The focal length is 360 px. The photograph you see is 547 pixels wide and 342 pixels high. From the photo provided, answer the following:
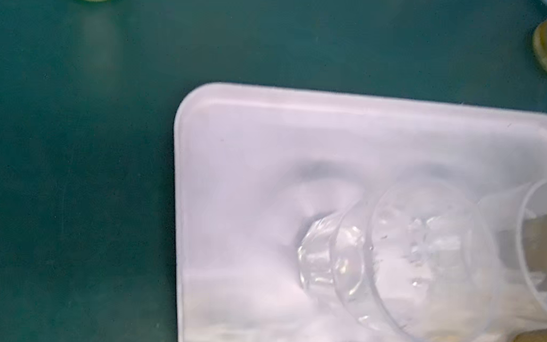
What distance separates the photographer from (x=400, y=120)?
1.080ft

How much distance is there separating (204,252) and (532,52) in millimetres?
400

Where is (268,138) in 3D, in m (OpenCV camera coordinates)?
(-0.006, -0.022, 0.274)

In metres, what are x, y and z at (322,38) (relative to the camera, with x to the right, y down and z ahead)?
(0.039, -0.105, 0.318)

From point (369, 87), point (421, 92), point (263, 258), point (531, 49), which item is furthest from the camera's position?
point (531, 49)

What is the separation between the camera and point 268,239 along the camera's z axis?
0.258m

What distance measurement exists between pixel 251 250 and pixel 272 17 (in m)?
0.179

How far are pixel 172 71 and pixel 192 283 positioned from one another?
14.1 centimetres

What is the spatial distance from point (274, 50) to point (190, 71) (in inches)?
2.90

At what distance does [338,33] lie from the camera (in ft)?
1.070

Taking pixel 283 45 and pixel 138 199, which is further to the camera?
pixel 283 45

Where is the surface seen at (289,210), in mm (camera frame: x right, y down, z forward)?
(10, 28, 270)

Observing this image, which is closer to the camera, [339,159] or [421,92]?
[339,159]

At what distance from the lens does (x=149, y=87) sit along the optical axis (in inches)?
9.71

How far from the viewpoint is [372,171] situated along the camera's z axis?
0.307 metres

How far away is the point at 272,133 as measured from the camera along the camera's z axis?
277mm

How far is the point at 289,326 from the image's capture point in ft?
0.823

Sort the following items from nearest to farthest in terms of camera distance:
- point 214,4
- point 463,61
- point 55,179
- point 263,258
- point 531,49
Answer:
point 55,179 → point 263,258 → point 214,4 → point 463,61 → point 531,49

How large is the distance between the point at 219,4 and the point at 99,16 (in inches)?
3.64

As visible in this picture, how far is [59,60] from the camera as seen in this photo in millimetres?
225

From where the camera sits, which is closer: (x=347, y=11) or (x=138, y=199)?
(x=138, y=199)

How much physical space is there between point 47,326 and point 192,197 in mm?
114

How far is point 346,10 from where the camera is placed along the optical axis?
33.5cm
